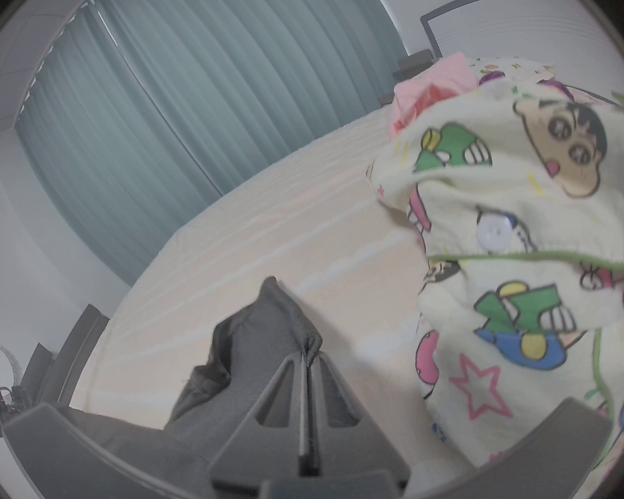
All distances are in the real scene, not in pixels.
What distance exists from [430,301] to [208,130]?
4.820 feet

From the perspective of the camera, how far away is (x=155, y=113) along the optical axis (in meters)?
0.880

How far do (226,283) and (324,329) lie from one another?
0.542ft

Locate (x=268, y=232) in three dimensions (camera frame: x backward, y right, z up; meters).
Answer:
(-0.292, -0.069, 0.027)

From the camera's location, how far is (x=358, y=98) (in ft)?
3.605

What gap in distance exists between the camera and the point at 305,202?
1.015 feet

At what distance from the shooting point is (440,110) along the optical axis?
8.8 cm

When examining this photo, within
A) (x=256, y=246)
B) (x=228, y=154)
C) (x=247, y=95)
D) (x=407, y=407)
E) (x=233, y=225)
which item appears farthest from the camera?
(x=228, y=154)

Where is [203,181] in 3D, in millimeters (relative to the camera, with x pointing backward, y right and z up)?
(-1218, -791, 507)

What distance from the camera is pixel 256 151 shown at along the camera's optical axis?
3.890 ft

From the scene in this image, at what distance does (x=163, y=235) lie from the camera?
1393 mm

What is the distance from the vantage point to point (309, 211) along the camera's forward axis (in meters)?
0.278

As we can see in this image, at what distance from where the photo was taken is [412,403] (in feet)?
0.236

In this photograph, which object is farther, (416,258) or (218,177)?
(218,177)

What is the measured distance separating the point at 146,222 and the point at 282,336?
6.094ft

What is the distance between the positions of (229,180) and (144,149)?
723 millimetres

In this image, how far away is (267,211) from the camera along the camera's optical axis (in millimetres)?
370

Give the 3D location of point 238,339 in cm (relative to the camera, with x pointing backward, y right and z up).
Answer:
(-14.3, -6.1, -7.6)

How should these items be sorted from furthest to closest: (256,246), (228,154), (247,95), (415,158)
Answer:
(228,154)
(247,95)
(256,246)
(415,158)

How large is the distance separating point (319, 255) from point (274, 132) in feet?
4.140

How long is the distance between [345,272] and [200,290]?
232 mm

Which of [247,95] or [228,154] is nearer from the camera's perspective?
[247,95]
